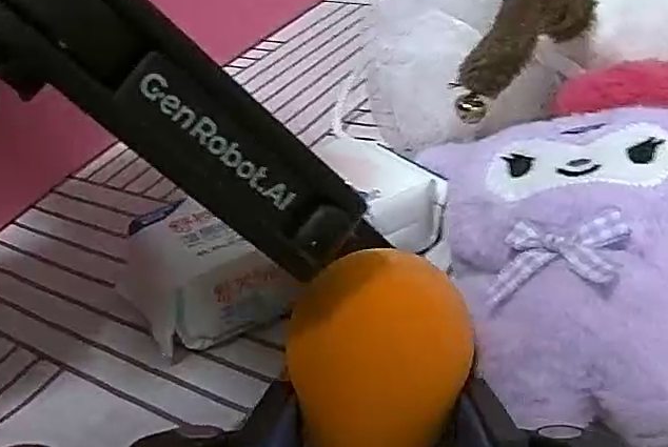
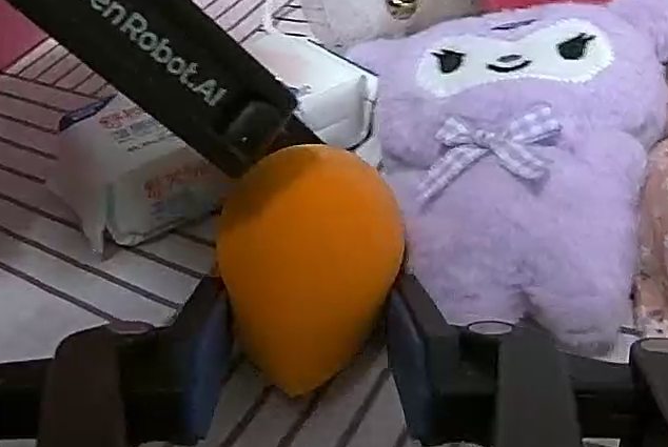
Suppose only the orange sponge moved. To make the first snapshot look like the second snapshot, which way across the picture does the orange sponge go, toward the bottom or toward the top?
toward the top
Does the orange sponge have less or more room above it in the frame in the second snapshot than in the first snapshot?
less
